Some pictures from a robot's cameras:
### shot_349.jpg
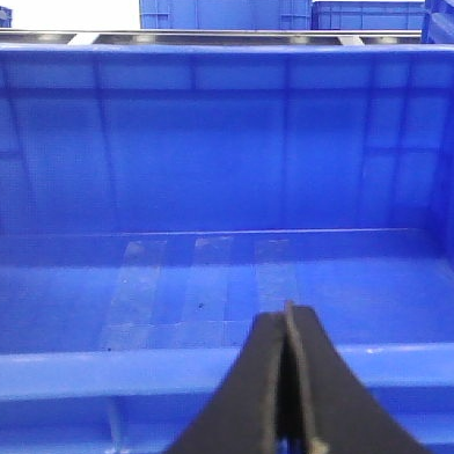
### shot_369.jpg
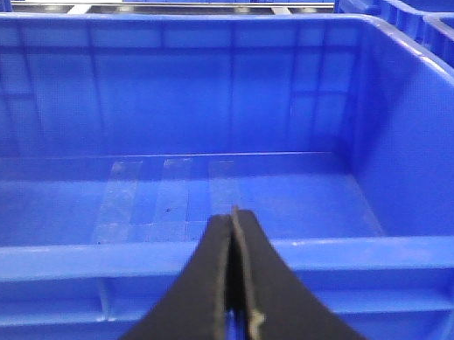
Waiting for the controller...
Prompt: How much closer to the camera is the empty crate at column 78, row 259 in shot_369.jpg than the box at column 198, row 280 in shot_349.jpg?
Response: 28.9 cm

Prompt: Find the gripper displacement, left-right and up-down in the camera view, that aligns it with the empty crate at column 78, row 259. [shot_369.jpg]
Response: Left: 5.2 cm, then down: 2.3 cm

